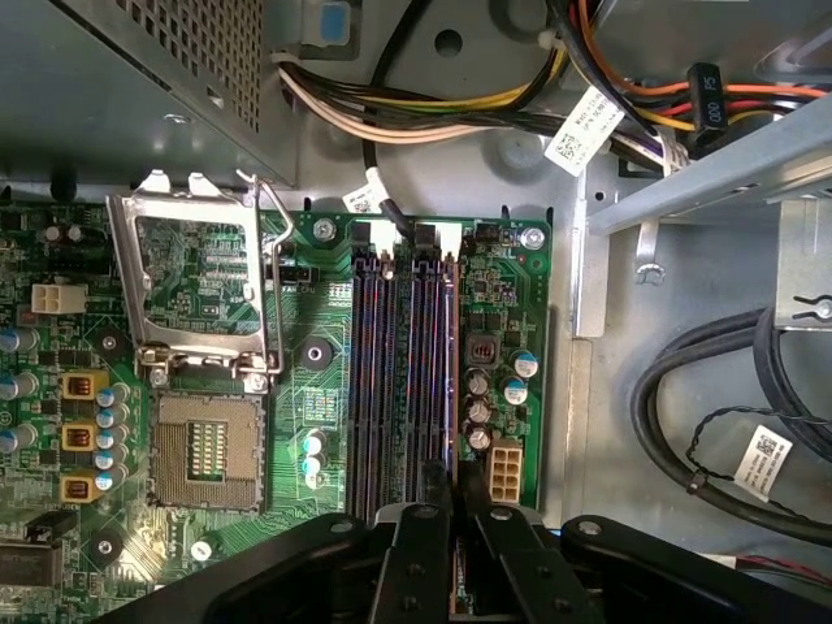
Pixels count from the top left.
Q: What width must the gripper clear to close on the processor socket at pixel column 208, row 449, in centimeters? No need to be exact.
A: 4 cm
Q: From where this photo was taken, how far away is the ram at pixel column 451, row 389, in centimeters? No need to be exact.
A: 16 cm
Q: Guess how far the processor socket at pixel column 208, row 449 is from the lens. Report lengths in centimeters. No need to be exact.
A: 18 cm
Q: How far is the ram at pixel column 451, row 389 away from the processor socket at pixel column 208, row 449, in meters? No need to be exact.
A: 0.09 m
